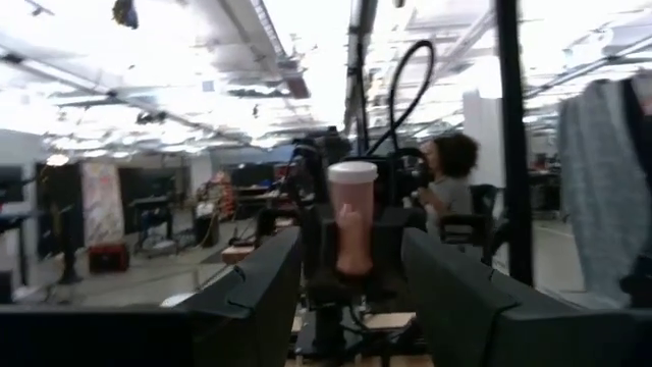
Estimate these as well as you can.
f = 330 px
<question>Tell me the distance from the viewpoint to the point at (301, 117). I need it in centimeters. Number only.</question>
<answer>545.7</answer>
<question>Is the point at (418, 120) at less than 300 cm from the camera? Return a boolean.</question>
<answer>false</answer>
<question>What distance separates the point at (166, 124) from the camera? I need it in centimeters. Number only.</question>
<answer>528.8</answer>
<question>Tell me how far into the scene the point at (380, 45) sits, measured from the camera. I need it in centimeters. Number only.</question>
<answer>408.1</answer>
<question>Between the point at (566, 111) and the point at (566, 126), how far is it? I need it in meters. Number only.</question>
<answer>0.129</answer>
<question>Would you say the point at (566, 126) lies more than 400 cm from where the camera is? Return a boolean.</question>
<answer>false</answer>
